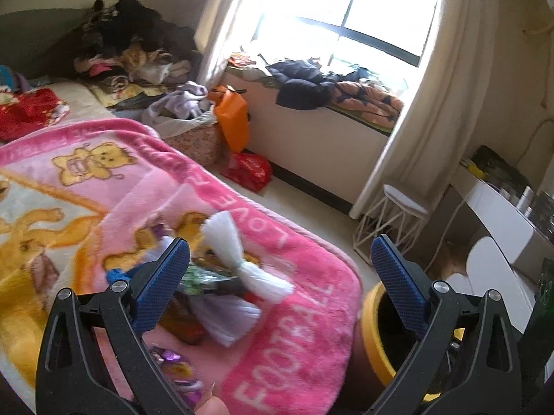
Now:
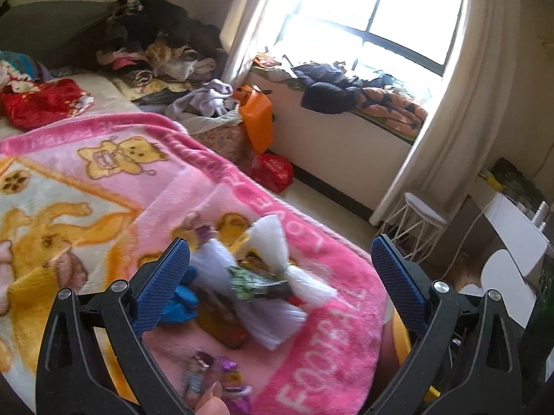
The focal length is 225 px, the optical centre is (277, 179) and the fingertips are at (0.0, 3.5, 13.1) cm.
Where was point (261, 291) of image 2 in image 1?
[210, 286]
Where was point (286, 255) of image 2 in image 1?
[239, 251]
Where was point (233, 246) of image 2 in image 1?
[192, 244]
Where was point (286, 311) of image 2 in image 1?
[240, 307]
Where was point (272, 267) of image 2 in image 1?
[226, 263]
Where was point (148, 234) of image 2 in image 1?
[112, 234]
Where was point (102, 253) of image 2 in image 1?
[70, 254]
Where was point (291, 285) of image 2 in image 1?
[244, 281]
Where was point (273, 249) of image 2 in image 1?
[225, 245]
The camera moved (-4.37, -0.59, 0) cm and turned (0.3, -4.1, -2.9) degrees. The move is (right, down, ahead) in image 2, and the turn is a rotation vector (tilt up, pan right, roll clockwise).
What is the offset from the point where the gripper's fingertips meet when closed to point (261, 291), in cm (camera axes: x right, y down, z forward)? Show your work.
In image 1: (210, 286)
Lens distortion: too large to triangulate
Depth ≈ 21.0 cm
Right of the camera ≈ -1.7 cm
Down from the camera ≈ 11.4 cm
Offset = (right, down, depth) − fingertips = (-1.7, 11.4, 21.0) − (0.0, 3.5, 13.1) = (-1.7, 7.9, 7.9) cm
Between the fingers? no
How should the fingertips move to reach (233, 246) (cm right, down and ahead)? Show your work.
In image 1: (192, 244)
Lens distortion: too large to triangulate
Depth ≈ 30.3 cm
Right of the camera ≈ -6.2 cm
Down from the camera ≈ 9.5 cm
Offset = (right, down, depth) − fingertips = (-6.2, 9.5, 30.3) − (0.0, 3.5, 13.1) = (-6.2, 6.0, 17.2) cm
Between the fingers? no
